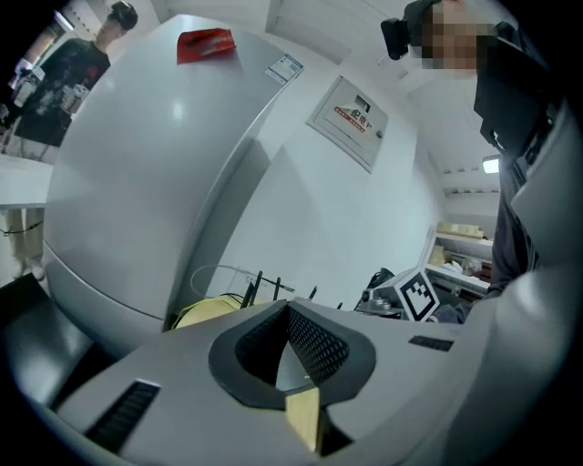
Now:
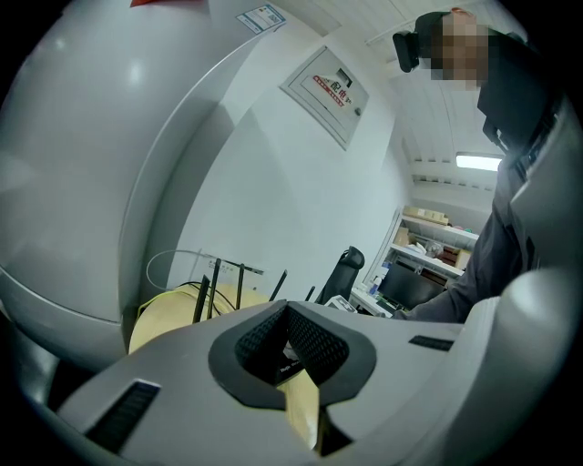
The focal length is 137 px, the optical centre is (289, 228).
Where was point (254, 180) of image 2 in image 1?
[289, 207]
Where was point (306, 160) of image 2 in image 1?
[334, 187]
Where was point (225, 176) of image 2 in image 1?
[264, 203]
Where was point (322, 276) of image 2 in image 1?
[354, 297]
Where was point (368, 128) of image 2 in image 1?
[391, 149]
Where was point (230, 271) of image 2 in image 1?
[264, 287]
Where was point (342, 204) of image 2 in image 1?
[371, 225]
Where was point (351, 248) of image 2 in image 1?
[383, 270]
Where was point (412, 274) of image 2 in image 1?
[449, 296]
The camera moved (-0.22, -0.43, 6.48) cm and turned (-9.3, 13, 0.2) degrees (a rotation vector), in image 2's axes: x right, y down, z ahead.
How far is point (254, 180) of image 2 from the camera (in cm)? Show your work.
Match in image 1: (289, 207)
Lens distortion: small
With the camera's turn undone = (289, 207) rotated by (9.3, -13, -0.2) degrees = (257, 182)
Shift in x = 257 - 254 = 3 px, too small to triangulate
Depth ≈ 53.5 cm
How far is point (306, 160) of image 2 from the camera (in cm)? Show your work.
Match in image 1: (334, 187)
Lens distortion: small
With the camera's turn undone = (334, 187) rotated by (9.3, -13, -0.2) degrees = (303, 164)
Shift in y = 164 - 160 = 4 px, too small to triangulate
Depth ≈ 61.4 cm
